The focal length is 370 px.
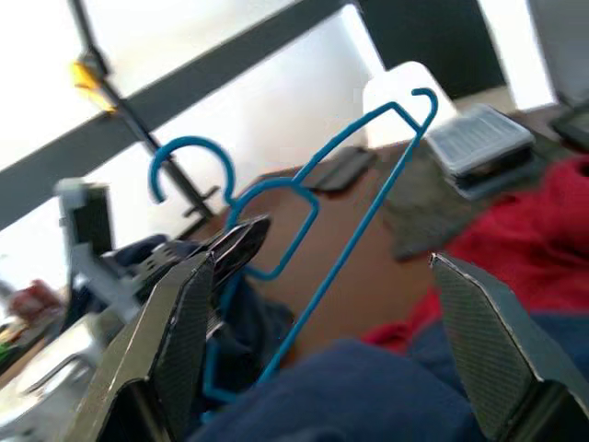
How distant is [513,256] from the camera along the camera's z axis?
0.291 meters

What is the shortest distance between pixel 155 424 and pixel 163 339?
1.5 cm

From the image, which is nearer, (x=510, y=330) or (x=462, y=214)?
(x=510, y=330)

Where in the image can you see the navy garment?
[368, 396]

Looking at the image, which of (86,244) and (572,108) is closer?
(86,244)

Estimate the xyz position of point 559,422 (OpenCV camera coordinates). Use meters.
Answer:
(0.046, 0.036, 0.066)

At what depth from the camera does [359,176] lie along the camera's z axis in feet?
2.138

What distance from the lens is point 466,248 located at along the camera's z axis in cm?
33.5

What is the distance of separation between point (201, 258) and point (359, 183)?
21.47 inches

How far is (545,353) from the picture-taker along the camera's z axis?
7.0 cm

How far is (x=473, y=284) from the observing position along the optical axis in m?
0.088

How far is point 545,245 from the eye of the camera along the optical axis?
262mm

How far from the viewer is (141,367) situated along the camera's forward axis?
0.067 m

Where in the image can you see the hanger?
(371, 211)

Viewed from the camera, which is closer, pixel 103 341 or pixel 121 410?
pixel 121 410

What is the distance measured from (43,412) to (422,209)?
0.411 m

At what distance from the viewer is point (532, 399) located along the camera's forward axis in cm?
6.9

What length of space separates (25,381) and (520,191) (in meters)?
0.440

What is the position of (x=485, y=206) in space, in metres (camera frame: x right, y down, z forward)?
(0.201, -0.009, 0.396)
